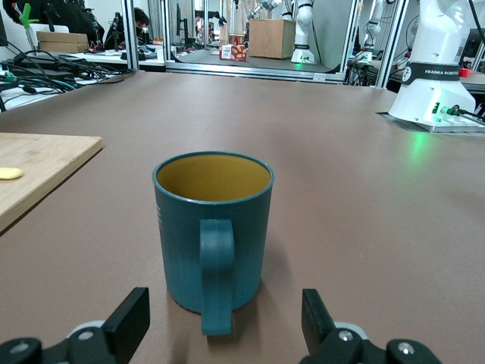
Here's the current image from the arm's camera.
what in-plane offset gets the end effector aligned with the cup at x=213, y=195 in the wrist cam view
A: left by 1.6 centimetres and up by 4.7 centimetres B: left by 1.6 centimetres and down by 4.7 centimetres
A
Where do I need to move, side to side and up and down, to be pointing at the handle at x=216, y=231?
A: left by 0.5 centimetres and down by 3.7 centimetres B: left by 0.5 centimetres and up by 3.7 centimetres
B
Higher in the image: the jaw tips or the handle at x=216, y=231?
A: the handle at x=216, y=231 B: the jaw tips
A
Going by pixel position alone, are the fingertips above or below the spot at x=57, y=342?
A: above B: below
A
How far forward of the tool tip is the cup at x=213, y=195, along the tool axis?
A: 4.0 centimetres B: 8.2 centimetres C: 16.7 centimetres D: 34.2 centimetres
B
